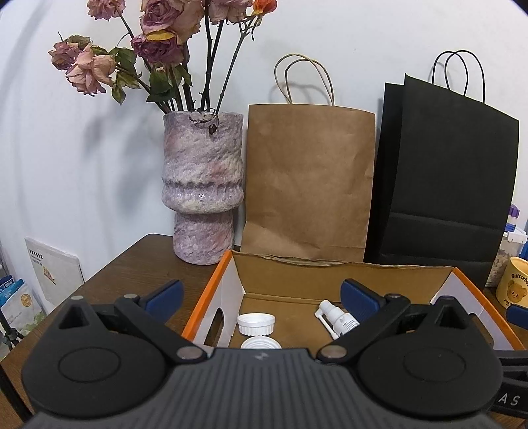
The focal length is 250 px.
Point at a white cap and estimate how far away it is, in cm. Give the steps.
Location: (251, 323)
Edge pixels: (238, 324), (274, 324)
Size in pixels = 274 - 238 = 36 px
Physical size ≈ 3.8 cm
Distance from the camera = focal length * physical size / size in pixels = 250 * 3.8 / 36 = 26.4 cm
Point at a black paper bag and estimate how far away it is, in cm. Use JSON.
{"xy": [446, 167], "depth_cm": 28.2}
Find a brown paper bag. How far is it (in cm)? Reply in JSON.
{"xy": [310, 155], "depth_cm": 36.3}
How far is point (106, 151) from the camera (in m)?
0.49
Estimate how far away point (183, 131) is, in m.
0.32
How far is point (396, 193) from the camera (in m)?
0.31
